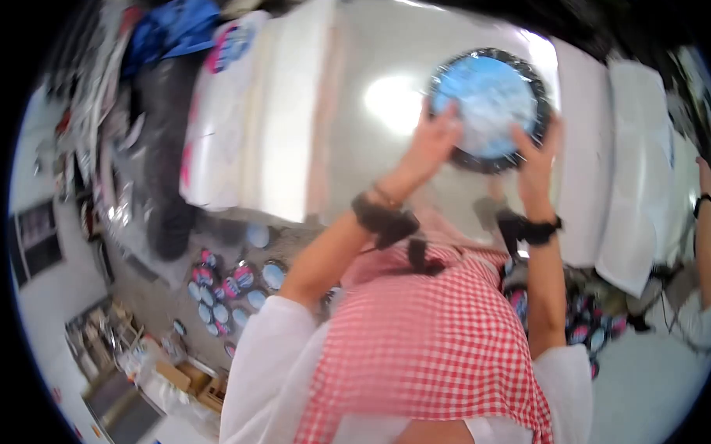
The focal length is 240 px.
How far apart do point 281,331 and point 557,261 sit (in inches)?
14.53

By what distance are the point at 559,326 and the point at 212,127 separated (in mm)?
687

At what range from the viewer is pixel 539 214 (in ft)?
0.844

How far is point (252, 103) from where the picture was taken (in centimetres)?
41.5

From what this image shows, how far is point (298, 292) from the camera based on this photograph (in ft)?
1.000

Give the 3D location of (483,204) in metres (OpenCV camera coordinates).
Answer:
(0.238, -0.034, 0.405)

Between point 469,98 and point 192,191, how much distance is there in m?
0.542

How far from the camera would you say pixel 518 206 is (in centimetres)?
28.9

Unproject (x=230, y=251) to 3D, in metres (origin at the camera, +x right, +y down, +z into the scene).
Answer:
(-0.426, 0.100, 0.731)

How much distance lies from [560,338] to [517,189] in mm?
236

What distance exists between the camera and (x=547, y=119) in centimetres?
21.7

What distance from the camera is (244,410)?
0.134m

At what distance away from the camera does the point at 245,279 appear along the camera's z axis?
4.277ft

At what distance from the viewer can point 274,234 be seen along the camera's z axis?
1.215 m

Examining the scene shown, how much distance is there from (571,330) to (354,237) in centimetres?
156.6

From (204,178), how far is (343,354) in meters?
0.421

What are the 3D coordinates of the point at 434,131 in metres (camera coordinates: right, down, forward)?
(0.107, -0.127, 0.304)

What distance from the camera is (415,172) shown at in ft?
0.958
